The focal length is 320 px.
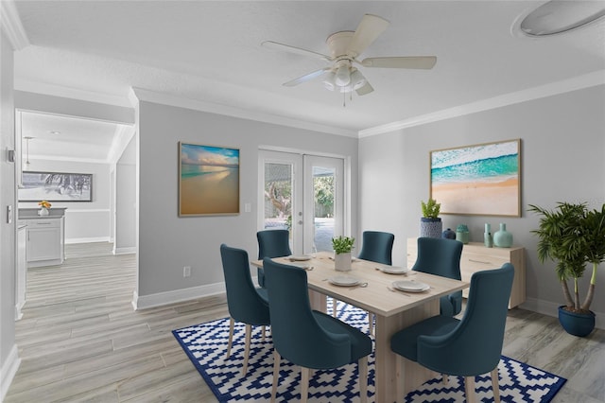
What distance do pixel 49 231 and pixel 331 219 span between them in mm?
5233

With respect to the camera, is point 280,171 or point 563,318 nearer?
point 563,318

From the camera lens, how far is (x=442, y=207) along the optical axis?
4.41 m

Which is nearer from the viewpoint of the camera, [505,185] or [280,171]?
[505,185]

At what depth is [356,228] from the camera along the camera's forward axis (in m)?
5.70

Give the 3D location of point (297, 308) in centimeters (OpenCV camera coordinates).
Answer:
(-3, 56, 168)

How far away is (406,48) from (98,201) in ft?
32.1

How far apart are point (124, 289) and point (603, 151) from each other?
5908mm

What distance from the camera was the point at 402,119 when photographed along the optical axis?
4.89 m

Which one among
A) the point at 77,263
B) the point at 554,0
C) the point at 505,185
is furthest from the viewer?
the point at 77,263

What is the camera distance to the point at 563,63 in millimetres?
2926

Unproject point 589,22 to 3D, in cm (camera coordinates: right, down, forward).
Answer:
(202, -126, 224)

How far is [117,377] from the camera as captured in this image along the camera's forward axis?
2271 mm

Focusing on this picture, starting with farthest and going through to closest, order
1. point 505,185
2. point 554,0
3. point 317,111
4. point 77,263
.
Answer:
point 77,263 → point 317,111 → point 505,185 → point 554,0

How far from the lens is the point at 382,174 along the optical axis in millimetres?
5273

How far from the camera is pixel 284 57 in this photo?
9.18ft

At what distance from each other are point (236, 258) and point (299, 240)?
301 cm

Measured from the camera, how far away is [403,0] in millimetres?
1987

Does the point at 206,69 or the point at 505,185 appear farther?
the point at 505,185

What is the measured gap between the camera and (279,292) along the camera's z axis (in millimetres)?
1756

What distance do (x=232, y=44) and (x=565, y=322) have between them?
389 cm

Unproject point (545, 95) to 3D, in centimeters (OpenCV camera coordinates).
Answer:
(266, -116, 348)

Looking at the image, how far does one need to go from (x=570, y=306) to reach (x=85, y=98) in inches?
222
